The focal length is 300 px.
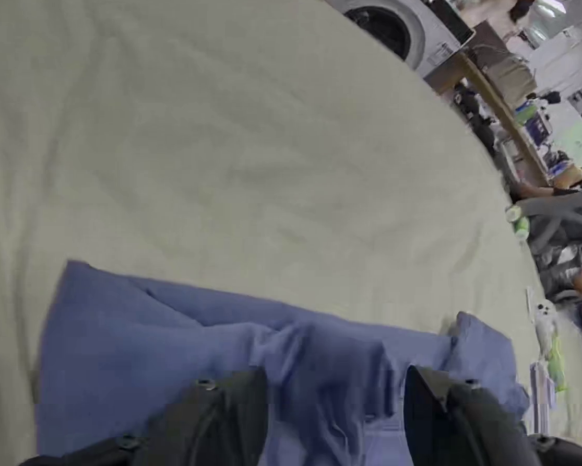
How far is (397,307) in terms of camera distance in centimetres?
26.2

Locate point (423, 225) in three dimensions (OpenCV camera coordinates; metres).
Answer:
(0.172, -0.010, 0.360)

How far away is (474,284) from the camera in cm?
38.3

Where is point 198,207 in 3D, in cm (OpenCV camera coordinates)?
(-6.2, -1.7, 19.2)

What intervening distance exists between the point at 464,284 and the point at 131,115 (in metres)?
0.430

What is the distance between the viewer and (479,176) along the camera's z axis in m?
0.698

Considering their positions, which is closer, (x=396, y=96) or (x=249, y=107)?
(x=249, y=107)

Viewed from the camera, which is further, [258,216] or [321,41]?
[321,41]

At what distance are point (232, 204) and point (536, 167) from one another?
198.3cm

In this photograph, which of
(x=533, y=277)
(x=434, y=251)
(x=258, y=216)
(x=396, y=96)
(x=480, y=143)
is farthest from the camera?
(x=480, y=143)

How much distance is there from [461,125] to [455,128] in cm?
15.0

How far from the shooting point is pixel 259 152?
245 mm

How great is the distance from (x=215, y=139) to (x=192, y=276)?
4.39 inches

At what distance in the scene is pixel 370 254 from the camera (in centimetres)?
27.2

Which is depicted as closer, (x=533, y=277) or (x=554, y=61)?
(x=533, y=277)

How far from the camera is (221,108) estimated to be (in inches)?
9.48

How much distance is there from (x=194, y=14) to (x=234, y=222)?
0.898 ft

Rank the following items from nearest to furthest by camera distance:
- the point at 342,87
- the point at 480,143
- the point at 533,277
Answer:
the point at 342,87
the point at 533,277
the point at 480,143

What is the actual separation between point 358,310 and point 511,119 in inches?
61.48

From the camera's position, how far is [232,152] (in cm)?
22.8

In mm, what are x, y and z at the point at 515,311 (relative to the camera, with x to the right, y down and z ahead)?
(443, 157, 462)

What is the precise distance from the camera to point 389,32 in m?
1.012

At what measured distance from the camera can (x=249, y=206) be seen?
0.217m
